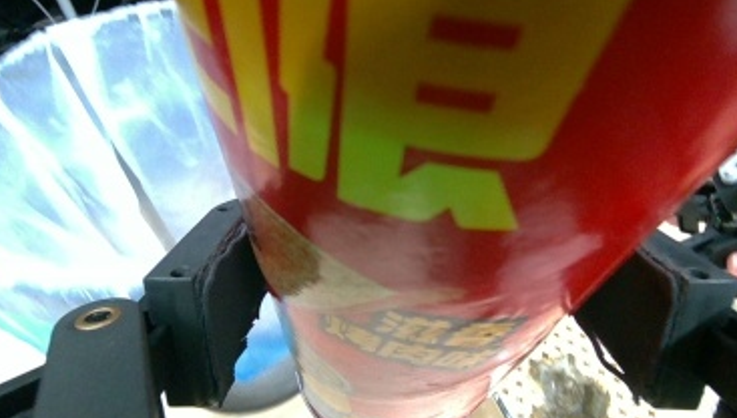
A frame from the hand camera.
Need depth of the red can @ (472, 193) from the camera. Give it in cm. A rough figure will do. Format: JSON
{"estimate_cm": 4}
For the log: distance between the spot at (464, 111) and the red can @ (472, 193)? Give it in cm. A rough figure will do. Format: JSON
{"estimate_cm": 1}
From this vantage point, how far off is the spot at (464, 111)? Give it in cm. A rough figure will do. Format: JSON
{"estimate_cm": 4}
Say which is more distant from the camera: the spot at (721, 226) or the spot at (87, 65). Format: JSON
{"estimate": "spot at (721, 226)"}
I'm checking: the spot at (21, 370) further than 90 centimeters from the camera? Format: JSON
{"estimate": false}
